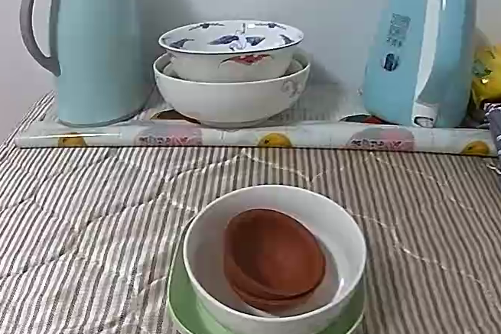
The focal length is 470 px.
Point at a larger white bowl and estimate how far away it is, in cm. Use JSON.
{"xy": [231, 98], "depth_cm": 49.0}
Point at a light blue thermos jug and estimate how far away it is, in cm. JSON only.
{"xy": [93, 33], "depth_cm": 47.4}
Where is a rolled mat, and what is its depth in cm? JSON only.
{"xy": [252, 141], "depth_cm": 52.4}
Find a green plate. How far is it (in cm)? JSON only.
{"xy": [183, 308], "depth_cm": 31.6}
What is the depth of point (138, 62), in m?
0.548
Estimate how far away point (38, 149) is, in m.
0.500
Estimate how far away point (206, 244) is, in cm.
31.8
